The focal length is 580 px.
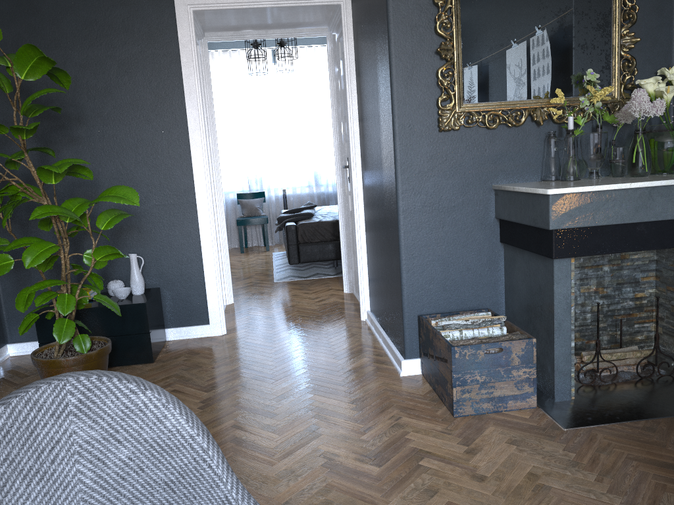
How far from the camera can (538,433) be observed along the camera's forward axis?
2.37 metres

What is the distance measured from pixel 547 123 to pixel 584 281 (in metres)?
0.86

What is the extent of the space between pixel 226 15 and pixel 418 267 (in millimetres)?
2446

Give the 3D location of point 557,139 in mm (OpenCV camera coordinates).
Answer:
(1107, -613, 2926)

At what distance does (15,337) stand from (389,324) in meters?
2.56

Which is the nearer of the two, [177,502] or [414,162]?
[177,502]

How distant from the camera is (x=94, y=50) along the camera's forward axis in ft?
12.3

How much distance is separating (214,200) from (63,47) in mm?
1572

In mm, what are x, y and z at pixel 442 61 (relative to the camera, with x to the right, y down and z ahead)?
(523, -992, 2888)

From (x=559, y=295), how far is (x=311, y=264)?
4370 mm

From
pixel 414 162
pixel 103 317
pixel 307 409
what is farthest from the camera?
pixel 103 317

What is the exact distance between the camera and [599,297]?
3.14 meters

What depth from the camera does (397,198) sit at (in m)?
2.97

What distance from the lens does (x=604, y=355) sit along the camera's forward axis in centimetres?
286

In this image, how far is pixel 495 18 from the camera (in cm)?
286

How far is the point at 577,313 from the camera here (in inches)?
124

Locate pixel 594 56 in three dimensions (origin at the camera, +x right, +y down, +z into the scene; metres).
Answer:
(1.30, -1.04, 2.95)

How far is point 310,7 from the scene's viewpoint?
13.5ft

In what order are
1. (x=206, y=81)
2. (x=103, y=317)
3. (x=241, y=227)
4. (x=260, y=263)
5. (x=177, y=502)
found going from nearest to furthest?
(x=177, y=502)
(x=103, y=317)
(x=206, y=81)
(x=260, y=263)
(x=241, y=227)

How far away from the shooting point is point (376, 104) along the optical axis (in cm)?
329

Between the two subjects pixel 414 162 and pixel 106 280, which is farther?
pixel 106 280

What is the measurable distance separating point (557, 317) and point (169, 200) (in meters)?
2.60

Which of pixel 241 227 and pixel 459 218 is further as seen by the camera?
pixel 241 227
